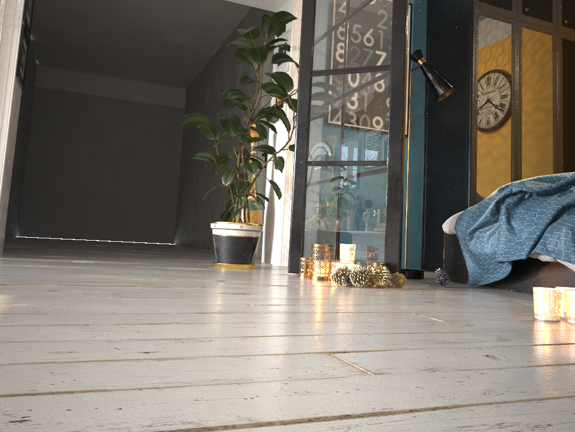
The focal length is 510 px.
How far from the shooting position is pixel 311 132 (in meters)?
3.00

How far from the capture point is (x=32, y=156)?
872 cm

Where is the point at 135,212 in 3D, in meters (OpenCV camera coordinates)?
(-2.80, -0.07, 9.36)

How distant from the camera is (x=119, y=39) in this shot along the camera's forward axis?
731 centimetres

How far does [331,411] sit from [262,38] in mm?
5426

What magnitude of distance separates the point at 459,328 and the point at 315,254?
1.38 meters

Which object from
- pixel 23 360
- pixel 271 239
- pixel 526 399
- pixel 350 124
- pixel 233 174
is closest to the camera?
pixel 526 399

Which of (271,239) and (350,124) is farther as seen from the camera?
(271,239)

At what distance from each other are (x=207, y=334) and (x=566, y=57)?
4.60m

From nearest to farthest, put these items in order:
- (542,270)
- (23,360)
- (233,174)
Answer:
(23,360)
(542,270)
(233,174)

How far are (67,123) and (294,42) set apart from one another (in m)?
6.31

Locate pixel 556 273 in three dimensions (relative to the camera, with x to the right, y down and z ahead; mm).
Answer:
(1281, 272, 2438)

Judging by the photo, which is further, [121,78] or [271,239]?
[121,78]

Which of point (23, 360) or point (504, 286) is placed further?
point (504, 286)

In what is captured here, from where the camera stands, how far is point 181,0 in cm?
597

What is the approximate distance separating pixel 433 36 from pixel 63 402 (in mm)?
4587

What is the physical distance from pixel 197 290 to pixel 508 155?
126 inches

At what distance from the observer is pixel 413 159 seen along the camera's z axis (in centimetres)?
450

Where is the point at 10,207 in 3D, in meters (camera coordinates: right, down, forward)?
(-3.98, -0.12, 7.26)

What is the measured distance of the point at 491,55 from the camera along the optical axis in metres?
4.10

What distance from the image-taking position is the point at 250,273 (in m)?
2.97

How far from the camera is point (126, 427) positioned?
54 centimetres

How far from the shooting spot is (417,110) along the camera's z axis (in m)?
4.53
